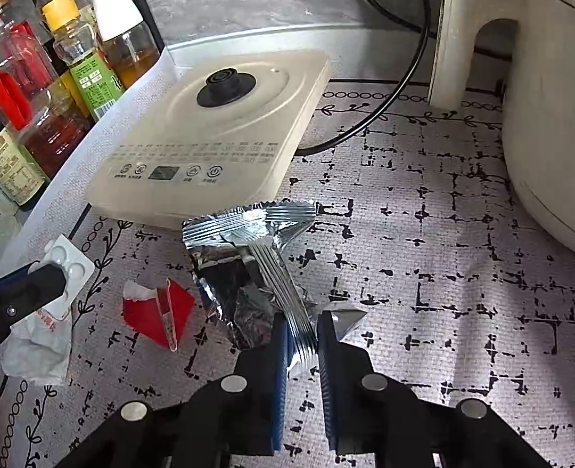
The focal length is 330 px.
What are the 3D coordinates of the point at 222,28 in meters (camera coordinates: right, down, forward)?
(-0.078, -0.238, 0.321)

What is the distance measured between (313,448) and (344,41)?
13.25 inches

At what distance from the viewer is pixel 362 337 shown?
0.156m

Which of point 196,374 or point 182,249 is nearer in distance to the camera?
point 196,374

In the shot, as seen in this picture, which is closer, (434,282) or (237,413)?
(237,413)

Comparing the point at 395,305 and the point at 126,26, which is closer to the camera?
the point at 395,305

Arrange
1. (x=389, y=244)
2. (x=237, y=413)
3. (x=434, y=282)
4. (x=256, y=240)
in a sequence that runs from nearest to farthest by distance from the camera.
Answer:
(x=237, y=413)
(x=256, y=240)
(x=434, y=282)
(x=389, y=244)

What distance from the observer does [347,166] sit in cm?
22.8

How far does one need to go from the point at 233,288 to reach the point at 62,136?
10.64 inches

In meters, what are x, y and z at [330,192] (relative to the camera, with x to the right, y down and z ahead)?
(0.029, -0.027, 0.216)

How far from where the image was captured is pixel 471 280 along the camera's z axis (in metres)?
0.158

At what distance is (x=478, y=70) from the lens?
0.250m

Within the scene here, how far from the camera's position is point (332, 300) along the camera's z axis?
0.172m

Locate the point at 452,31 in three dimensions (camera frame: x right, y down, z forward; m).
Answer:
(0.105, -0.131, 0.161)

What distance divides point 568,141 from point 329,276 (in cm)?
15.1

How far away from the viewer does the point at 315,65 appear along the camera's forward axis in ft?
0.902

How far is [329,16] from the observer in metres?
0.279

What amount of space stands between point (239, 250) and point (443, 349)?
109 millimetres

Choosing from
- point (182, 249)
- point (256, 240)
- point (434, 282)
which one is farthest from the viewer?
point (182, 249)

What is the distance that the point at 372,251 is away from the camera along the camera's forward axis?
18.4 centimetres

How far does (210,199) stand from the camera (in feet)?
0.642

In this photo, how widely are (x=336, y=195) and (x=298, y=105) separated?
0.266 feet

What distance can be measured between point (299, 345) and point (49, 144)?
0.310m
